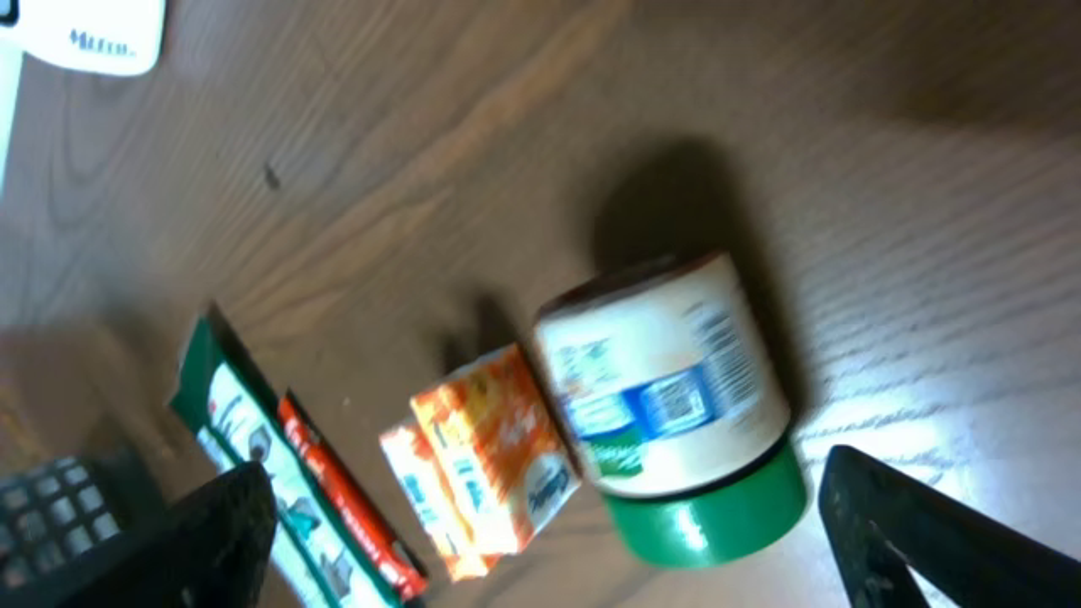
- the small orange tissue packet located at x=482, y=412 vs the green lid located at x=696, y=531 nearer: The green lid
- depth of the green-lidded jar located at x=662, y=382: 15.3 cm
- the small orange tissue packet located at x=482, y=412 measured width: 5.3 cm
